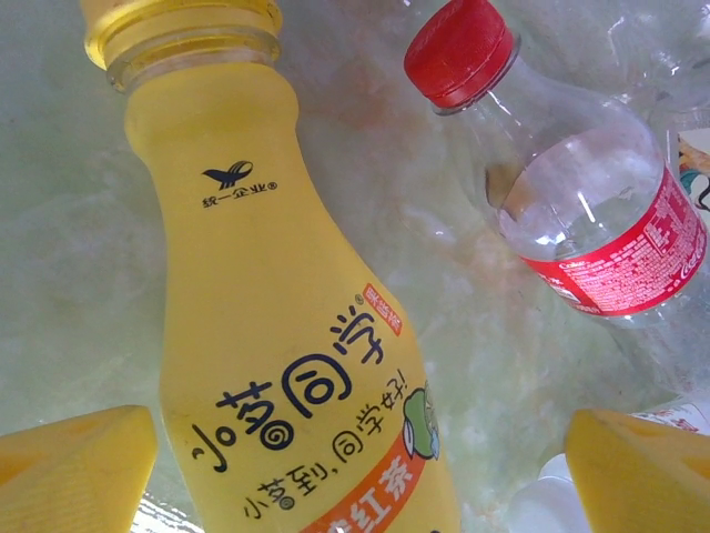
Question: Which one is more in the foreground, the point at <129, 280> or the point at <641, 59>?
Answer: point at <129, 280>

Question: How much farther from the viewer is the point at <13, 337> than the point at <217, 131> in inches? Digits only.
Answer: 0.8

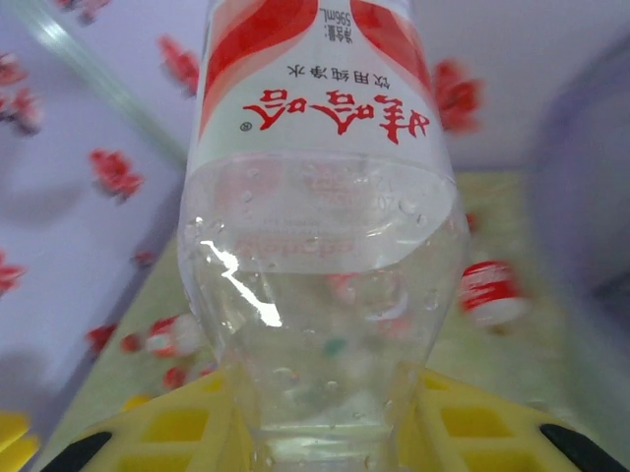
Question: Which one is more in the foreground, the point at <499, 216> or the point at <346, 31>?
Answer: point at <346, 31>

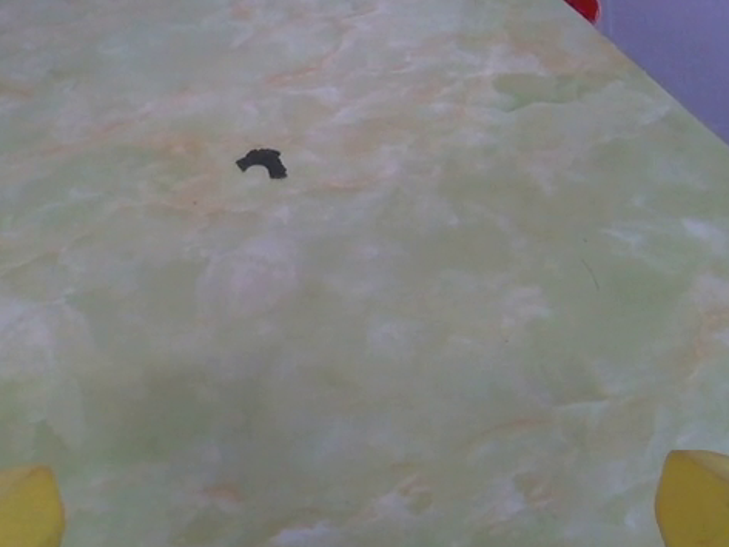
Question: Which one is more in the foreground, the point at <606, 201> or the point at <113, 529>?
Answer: point at <113, 529>

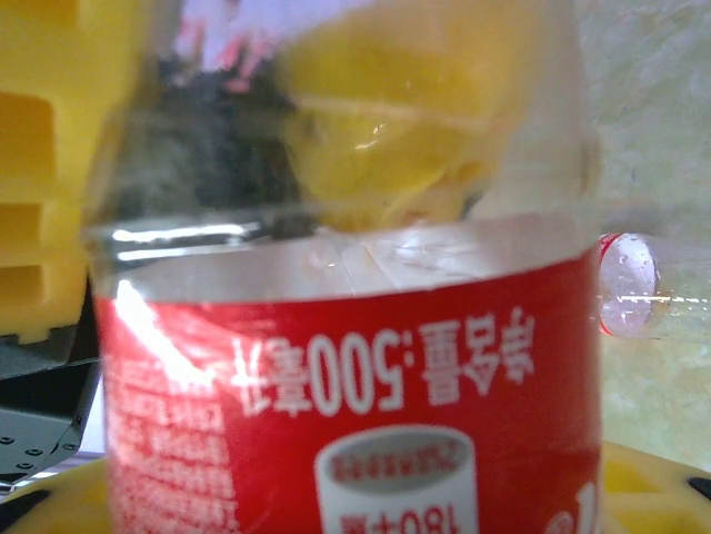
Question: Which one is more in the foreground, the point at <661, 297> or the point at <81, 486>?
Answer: point at <81, 486>

